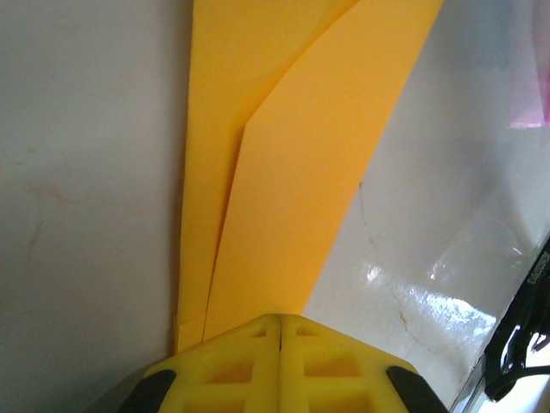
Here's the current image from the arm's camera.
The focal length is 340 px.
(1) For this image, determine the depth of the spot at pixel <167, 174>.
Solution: 7 centimeters.
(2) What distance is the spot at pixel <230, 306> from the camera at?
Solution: 8 centimeters.
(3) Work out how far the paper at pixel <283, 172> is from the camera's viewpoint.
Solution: 8 centimeters.
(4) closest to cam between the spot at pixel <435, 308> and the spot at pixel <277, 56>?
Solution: The spot at pixel <277, 56>.
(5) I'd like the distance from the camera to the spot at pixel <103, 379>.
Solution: 7 centimeters.
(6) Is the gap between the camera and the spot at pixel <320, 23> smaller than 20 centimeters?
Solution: Yes.
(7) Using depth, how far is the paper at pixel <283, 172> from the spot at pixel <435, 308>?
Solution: 13 centimeters.
